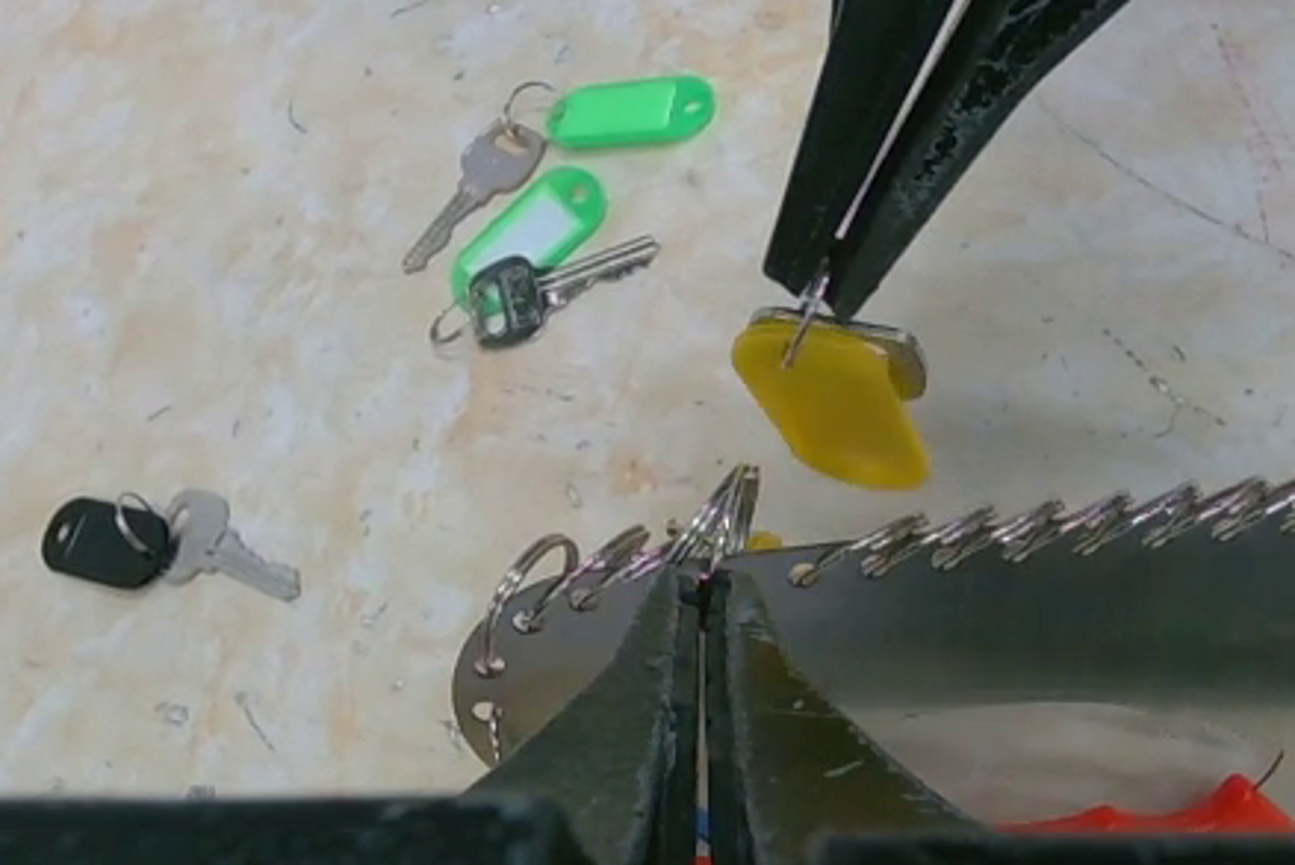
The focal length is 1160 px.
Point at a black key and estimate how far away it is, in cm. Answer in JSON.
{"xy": [87, 544], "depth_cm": 31.4}
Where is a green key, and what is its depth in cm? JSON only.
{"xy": [665, 107], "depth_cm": 30.9}
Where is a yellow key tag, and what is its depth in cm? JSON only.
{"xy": [836, 402], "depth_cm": 16.6}
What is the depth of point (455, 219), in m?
0.323
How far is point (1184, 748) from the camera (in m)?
0.198
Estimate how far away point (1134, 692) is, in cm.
17.6
